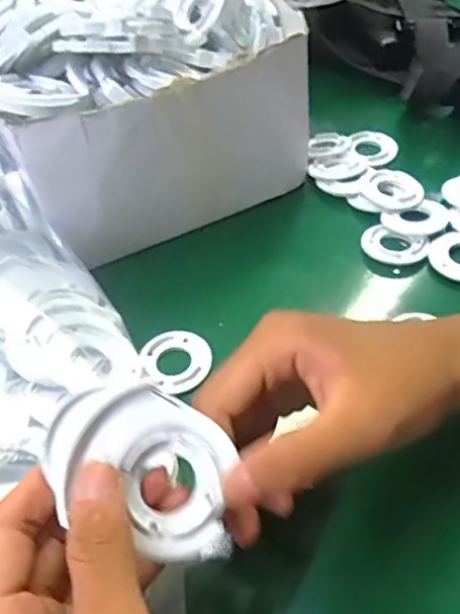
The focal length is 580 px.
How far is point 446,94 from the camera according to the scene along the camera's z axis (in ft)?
1.584

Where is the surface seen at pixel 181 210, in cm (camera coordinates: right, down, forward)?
(-3.4, -6.6, 40.2)

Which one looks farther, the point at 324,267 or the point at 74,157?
the point at 324,267

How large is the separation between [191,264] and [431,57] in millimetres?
268

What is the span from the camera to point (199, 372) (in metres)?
0.337

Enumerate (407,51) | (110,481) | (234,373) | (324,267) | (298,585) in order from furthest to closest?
(407,51) → (324,267) → (298,585) → (234,373) → (110,481)

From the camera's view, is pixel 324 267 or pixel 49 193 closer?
pixel 49 193

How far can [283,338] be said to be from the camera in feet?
0.743

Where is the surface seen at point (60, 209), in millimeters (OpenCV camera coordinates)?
(-104, -59, 357)

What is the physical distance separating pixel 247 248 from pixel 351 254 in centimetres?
7.2

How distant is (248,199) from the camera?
1.400 feet

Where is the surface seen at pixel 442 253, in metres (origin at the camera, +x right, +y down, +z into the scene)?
(0.138, -0.035, 0.374)

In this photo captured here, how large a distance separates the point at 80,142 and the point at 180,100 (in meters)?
0.061

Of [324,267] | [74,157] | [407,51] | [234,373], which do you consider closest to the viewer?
[234,373]

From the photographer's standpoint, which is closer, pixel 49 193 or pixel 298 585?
pixel 298 585

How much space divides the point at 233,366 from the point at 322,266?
0.584 feet

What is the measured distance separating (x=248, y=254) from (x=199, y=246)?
0.114 feet

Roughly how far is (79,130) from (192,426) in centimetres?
19.0

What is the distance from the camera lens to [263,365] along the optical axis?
226 mm

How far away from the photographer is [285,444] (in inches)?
8.11

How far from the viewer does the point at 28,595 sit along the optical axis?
0.184 metres

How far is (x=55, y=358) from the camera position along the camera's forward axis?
300 mm

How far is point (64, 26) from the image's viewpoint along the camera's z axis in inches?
13.48
